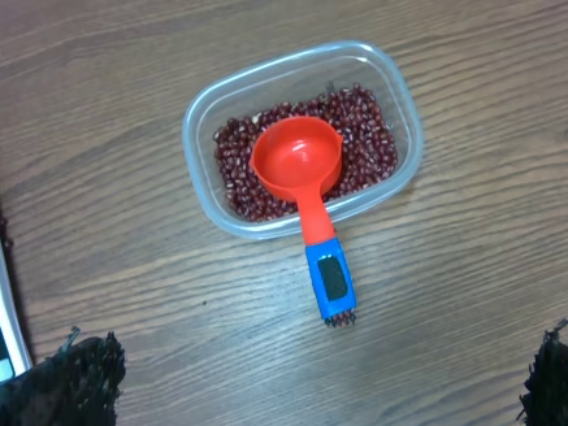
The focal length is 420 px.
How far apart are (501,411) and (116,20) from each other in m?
0.47

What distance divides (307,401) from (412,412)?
81mm

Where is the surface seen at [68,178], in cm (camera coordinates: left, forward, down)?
(18.4, 38.4, -3.0)

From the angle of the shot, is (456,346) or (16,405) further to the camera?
(456,346)

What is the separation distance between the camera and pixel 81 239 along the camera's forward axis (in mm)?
373

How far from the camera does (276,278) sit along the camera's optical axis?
0.35 metres

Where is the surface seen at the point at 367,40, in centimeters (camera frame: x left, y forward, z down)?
(-7.5, 36.9, -15.4)

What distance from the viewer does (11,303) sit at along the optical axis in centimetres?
35.7

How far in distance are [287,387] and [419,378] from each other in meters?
0.10

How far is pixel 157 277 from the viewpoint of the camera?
0.36m

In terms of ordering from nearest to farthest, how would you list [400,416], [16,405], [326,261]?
[16,405] → [326,261] → [400,416]

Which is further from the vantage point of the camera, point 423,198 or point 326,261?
point 423,198

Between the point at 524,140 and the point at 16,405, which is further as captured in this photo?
the point at 524,140

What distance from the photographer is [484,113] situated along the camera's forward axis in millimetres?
344

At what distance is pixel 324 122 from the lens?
0.31 metres

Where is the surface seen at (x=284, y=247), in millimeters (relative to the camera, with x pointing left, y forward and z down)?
(-1, 349, 28)

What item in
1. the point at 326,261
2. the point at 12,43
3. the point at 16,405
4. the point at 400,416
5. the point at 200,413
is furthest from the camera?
the point at 12,43

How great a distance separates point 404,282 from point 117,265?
236mm

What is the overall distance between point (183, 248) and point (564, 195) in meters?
0.32

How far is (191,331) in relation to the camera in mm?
349

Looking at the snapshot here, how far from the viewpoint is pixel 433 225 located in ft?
1.10

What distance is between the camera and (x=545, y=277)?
317mm

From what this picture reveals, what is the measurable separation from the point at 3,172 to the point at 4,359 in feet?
0.52
